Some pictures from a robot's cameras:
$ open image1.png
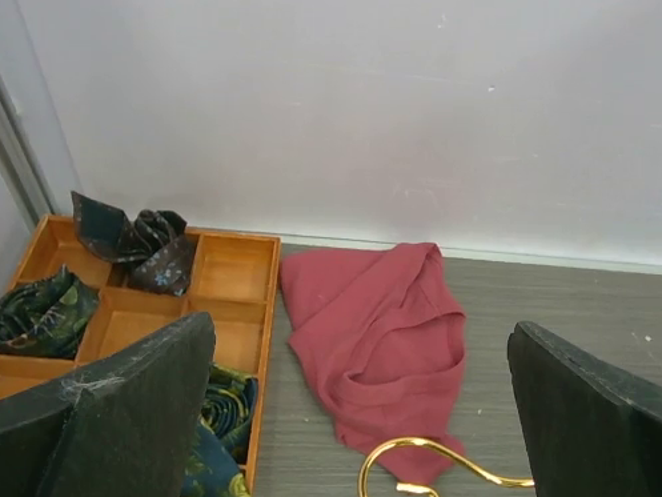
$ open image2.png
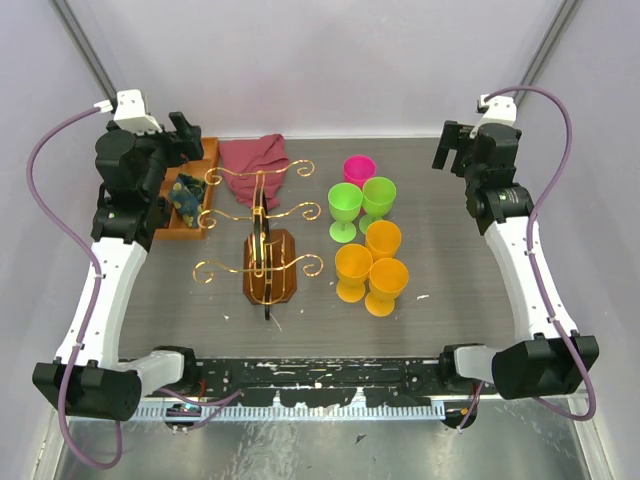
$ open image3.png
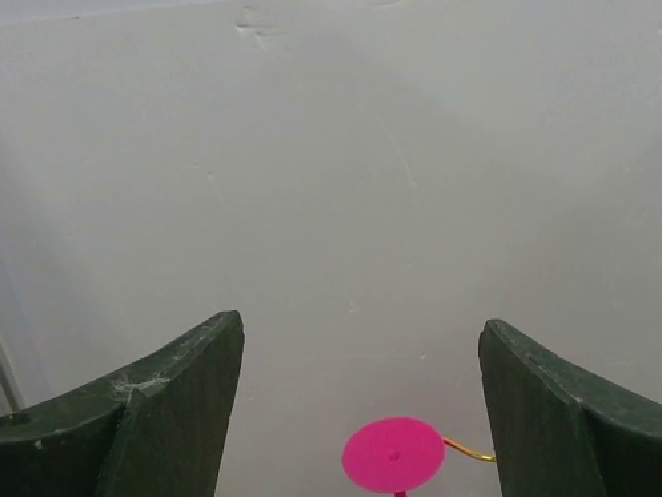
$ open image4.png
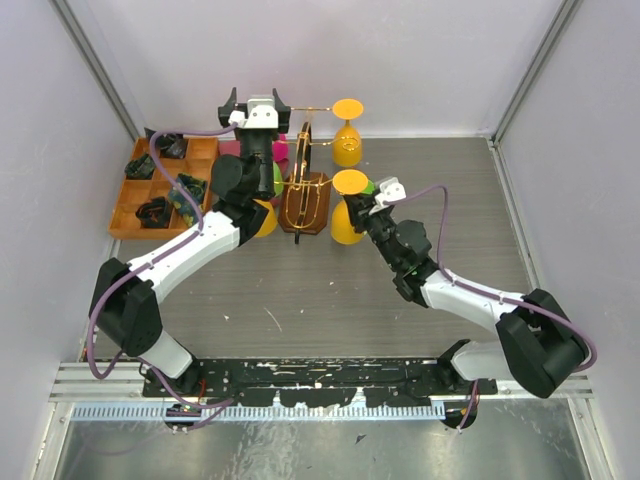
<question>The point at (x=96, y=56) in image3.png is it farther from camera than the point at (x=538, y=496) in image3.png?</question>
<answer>yes</answer>
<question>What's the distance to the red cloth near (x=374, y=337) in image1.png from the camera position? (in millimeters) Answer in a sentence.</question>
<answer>The picture puts the red cloth near (x=374, y=337) in image1.png at a depth of 558 millimeters.</answer>
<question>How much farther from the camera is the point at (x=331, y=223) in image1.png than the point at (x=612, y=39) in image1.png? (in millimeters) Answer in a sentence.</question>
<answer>From the viewpoint, the point at (x=331, y=223) in image1.png is farther than the point at (x=612, y=39) in image1.png by approximately 203 millimeters.</answer>
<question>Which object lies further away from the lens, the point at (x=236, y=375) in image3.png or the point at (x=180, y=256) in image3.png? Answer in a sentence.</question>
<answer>Seen from the camera, of the point at (x=236, y=375) in image3.png and the point at (x=180, y=256) in image3.png the further one is the point at (x=180, y=256) in image3.png.</answer>
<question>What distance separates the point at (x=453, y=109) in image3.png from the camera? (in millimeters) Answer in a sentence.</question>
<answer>The z-distance from the camera to the point at (x=453, y=109) in image3.png is 450 millimeters.</answer>
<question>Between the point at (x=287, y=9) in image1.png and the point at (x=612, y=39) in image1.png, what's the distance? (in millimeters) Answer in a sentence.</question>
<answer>The direct distance between the point at (x=287, y=9) in image1.png and the point at (x=612, y=39) in image1.png works out to 302 millimeters.</answer>
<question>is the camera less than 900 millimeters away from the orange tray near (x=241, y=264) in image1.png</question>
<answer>yes</answer>
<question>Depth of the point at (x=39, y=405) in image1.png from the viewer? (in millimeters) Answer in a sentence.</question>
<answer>The camera sees the point at (x=39, y=405) in image1.png at a depth of 83 millimeters.</answer>
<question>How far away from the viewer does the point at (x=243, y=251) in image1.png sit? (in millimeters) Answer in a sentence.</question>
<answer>The z-distance from the camera to the point at (x=243, y=251) in image1.png is 620 millimeters.</answer>
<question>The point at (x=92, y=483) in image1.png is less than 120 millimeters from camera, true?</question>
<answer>yes</answer>
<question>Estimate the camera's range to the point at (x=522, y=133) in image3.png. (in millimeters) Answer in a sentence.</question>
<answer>The z-distance from the camera to the point at (x=522, y=133) in image3.png is 445 millimeters.</answer>
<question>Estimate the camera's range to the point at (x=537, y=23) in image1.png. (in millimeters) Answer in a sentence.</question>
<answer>The point at (x=537, y=23) in image1.png sits 466 millimeters from the camera.</answer>
